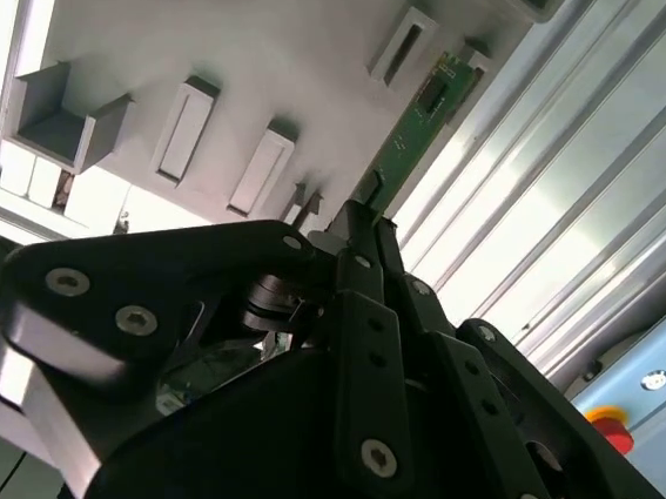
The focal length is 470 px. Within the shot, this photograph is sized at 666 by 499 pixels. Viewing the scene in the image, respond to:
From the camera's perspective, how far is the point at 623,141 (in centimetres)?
26.3

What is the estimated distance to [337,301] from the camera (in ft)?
0.317

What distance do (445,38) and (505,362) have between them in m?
0.179

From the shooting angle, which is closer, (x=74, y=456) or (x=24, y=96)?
(x=74, y=456)

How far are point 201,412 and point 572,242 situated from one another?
0.951 ft

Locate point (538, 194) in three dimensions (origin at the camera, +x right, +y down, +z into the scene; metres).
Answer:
(0.124, -0.033, 0.281)

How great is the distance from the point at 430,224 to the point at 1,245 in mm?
1340

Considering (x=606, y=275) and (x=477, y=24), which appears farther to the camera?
(x=606, y=275)

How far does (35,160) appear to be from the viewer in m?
0.278

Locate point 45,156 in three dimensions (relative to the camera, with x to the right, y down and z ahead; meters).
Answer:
(-0.142, -0.046, 0.228)

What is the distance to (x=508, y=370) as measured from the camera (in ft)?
0.358

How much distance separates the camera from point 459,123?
24.0 centimetres

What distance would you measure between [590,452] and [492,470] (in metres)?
0.035

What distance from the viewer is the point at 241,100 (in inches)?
9.78

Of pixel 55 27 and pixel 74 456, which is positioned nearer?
pixel 74 456

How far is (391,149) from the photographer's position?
0.166 m

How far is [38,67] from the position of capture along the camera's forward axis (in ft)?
0.819

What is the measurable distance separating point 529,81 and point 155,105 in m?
0.201

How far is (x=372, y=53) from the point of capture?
235 millimetres

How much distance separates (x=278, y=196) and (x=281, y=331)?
0.173 m

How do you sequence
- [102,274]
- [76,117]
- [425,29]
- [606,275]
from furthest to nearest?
1. [606,275]
2. [76,117]
3. [425,29]
4. [102,274]

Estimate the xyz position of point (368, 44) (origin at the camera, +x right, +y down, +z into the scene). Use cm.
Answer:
(1.8, -10.3, 23.3)

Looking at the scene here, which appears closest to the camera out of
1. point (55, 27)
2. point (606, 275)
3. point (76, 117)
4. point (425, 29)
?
point (425, 29)
